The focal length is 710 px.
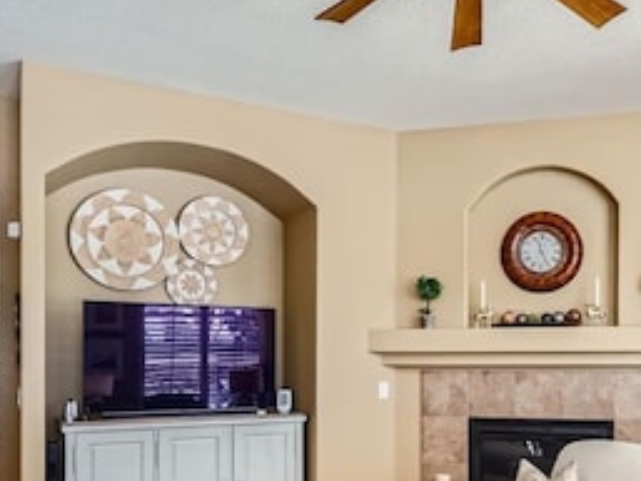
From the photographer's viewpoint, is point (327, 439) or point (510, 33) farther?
point (327, 439)

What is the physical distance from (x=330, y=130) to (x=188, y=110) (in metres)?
0.94

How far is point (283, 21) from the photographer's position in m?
3.57

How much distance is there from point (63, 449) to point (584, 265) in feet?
11.2

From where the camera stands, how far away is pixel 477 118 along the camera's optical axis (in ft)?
15.8

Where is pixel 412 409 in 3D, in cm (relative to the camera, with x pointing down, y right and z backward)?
(120, 65, -483)

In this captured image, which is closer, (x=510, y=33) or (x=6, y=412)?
(x=510, y=33)

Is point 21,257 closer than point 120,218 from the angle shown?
Yes

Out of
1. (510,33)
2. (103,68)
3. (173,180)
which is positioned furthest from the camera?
(173,180)

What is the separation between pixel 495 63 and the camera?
154 inches

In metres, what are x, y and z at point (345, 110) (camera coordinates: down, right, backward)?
(-0.81, 0.19, -4.80)

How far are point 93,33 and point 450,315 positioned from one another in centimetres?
266

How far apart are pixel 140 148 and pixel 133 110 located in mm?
230

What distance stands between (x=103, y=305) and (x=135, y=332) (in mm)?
248

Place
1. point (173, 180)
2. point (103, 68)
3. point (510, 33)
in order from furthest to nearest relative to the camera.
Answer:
1. point (173, 180)
2. point (103, 68)
3. point (510, 33)

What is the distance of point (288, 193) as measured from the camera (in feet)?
16.3

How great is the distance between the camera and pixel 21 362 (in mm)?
4051

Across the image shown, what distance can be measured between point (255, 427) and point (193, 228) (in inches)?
58.0

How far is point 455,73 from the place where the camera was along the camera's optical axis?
160 inches

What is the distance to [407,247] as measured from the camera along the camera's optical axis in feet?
16.4

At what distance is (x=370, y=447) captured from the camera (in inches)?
187

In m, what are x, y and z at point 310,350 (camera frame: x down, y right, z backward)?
(0.76, -0.05, -4.81)

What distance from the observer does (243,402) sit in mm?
4795
